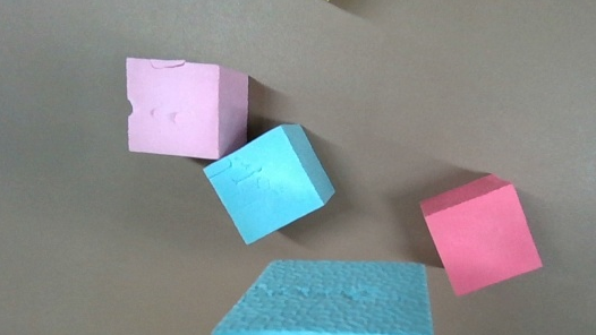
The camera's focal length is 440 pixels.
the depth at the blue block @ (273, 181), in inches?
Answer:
Looks like 11.3 inches.
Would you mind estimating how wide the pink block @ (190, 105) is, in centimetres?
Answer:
Somewhere near 7.7 centimetres.
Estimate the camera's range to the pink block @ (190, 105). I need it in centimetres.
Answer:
That's 28.1 centimetres.
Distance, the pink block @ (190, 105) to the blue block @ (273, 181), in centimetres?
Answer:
I get 7.1 centimetres.
